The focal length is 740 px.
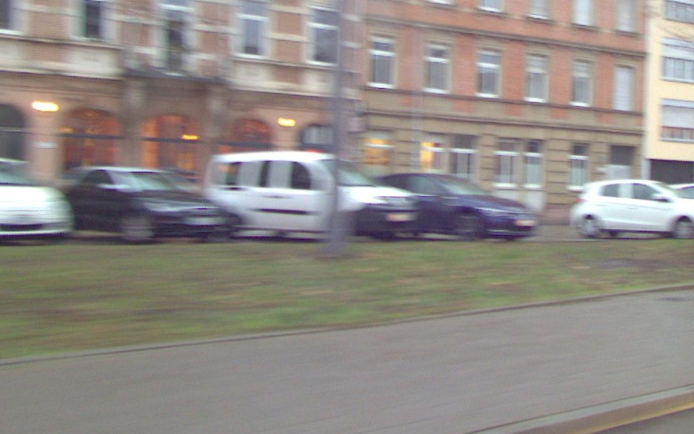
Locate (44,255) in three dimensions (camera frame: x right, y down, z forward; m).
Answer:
(-4.17, 0.50, 10.78)

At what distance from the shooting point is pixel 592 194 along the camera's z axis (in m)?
18.4

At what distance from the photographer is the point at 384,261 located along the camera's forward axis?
10.8 meters

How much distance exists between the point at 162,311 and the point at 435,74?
22845mm

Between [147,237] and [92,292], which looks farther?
[147,237]

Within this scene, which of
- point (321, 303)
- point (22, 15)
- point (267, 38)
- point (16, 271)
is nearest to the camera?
point (321, 303)

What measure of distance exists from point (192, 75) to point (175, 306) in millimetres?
17934

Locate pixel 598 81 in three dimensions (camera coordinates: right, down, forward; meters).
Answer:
(11.04, -5.69, 31.04)

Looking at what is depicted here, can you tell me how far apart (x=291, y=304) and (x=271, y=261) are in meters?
2.75

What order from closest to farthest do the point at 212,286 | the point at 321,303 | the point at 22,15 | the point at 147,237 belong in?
1. the point at 321,303
2. the point at 212,286
3. the point at 147,237
4. the point at 22,15

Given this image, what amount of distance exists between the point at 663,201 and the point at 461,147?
17.8m

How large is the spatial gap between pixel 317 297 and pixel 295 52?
773 inches

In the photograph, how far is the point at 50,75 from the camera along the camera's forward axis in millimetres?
24141

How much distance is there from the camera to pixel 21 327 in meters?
6.64

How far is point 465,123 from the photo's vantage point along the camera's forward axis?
2906 centimetres

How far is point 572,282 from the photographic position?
32.3 feet

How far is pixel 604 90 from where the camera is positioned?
102 feet

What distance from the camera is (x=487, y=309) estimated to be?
816cm

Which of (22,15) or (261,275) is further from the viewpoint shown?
(22,15)

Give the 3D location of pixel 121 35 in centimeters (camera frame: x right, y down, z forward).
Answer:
(-731, -574, 2480)

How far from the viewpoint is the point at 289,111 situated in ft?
87.6

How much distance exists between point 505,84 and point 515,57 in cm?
119
